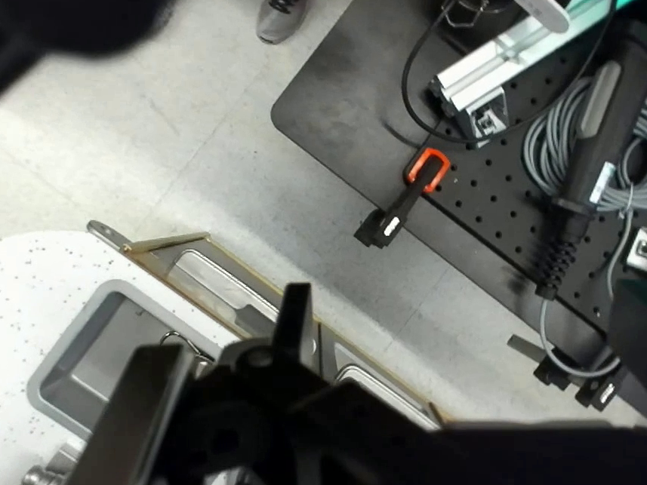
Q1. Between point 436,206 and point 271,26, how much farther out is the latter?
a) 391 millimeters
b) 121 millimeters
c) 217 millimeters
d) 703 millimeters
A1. d

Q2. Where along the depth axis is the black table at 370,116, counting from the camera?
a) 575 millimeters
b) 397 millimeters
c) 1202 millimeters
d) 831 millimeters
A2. a

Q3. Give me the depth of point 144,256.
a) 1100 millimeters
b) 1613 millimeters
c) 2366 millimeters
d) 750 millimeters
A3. d

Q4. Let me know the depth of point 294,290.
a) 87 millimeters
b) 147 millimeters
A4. b

